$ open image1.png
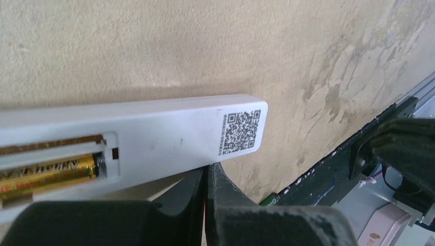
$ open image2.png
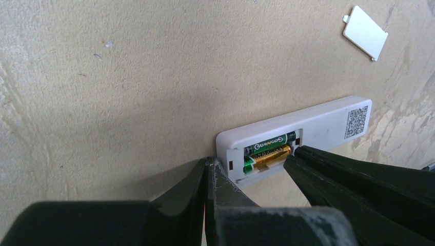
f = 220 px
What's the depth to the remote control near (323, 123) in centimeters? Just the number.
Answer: 16.8
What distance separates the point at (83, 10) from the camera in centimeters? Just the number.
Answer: 9.6
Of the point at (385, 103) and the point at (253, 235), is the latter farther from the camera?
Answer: no
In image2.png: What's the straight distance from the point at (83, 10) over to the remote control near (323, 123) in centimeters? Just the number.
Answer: 16.5
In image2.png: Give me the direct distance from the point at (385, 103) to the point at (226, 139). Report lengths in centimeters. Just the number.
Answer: 21.7
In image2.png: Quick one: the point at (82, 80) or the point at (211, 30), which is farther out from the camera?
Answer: point at (211, 30)
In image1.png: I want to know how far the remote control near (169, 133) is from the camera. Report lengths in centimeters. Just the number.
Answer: 10.0
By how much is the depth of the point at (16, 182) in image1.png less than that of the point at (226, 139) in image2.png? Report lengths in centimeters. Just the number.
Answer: 6.1
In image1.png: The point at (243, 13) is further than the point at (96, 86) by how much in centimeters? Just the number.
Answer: 2.9
